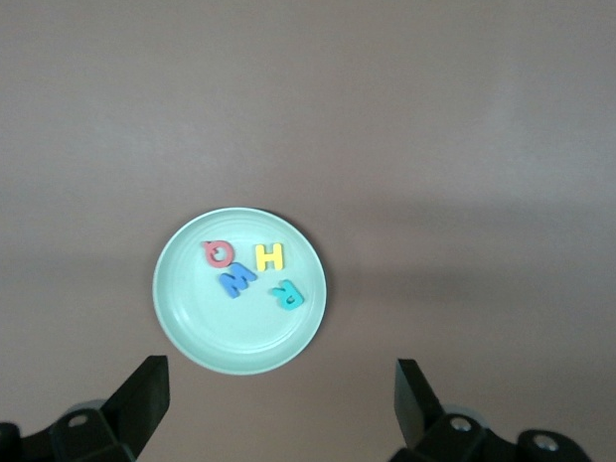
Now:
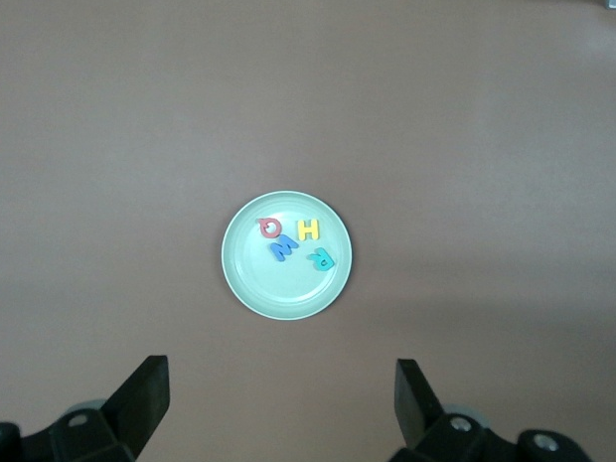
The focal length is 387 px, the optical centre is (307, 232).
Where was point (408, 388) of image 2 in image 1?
on the gripper
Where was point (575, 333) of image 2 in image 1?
[608, 381]
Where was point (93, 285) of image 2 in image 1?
out of view
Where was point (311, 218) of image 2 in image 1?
[273, 241]
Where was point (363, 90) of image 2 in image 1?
[343, 66]
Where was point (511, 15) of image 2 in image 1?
out of view
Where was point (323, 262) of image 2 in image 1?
[289, 299]
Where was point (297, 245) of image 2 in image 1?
[255, 277]
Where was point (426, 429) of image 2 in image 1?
on the gripper
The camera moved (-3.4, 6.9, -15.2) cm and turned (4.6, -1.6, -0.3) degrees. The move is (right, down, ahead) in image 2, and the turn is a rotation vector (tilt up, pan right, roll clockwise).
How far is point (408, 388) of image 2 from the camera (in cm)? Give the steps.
Same point in image 1: it moves with the camera, so can't triangulate
Depth ≈ 12.9 cm
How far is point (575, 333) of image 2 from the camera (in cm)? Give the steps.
Same point in image 1: (608, 381)
Lens distortion: small
With the camera's turn undone = (608, 381) rotated by (-4.6, 1.6, 0.3) degrees = (636, 424)
Parallax in y = 424 − 333 = 91 px
Pixels from centre = 424 − 232 = 192 px
Depth = (focal length × move down − pixels from centre × move ahead) / parallax = (387 × 6.9 − 192 × (-15.2)) / 91 = (2670.3 − (-2918.4)) / 91 = 5588.7 / 91 = 61.4 cm
